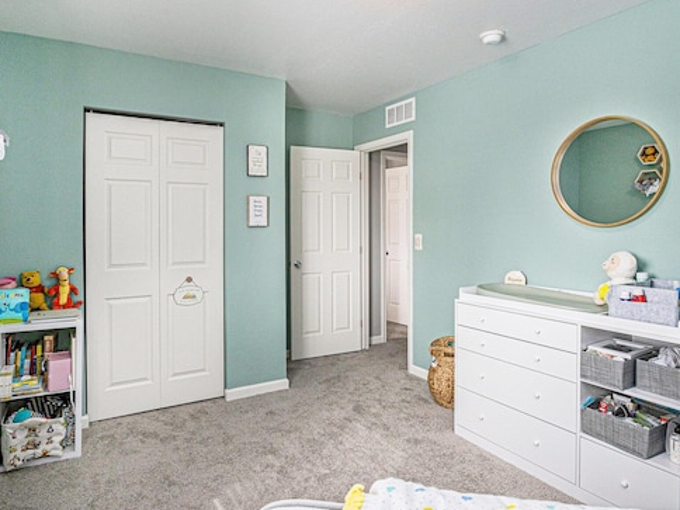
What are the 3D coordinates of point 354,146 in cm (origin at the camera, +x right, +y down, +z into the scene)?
(15, -116, 489)

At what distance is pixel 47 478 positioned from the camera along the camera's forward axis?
7.96 ft

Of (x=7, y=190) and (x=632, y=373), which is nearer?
(x=632, y=373)

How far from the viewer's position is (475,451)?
9.11ft

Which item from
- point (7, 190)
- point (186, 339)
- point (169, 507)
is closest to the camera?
point (169, 507)

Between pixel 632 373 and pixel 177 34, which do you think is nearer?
pixel 632 373

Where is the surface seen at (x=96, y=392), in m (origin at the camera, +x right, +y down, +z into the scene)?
(-1.68, 0.94, 3.14)

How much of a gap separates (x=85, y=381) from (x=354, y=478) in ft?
6.41

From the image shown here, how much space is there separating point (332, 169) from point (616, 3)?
2773 mm

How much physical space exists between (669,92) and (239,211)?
2.78 m

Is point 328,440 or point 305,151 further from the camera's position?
point 305,151

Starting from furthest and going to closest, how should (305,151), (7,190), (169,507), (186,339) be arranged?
(305,151) → (186,339) → (7,190) → (169,507)

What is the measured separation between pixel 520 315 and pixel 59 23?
3.16 metres

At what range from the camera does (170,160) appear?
3323 millimetres

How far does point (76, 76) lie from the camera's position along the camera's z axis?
2952 millimetres

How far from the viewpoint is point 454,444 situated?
2.85 meters

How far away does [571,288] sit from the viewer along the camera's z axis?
2881 millimetres

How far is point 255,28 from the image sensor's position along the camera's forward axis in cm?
275

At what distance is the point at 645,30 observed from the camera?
245cm

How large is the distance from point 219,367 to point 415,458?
1.67 metres

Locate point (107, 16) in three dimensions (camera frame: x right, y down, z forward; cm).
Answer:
(-133, -137, 256)

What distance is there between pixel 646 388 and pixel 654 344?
1.17 ft

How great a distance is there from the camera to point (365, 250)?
16.2 ft
